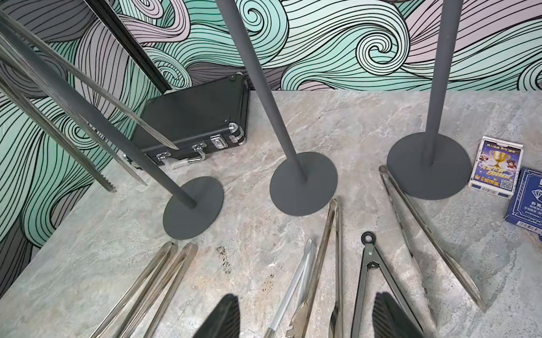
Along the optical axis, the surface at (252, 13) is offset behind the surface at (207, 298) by 156 millimeters.
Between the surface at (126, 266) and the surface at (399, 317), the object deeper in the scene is the surface at (126, 266).
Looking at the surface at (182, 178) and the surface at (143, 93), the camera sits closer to the surface at (182, 178).
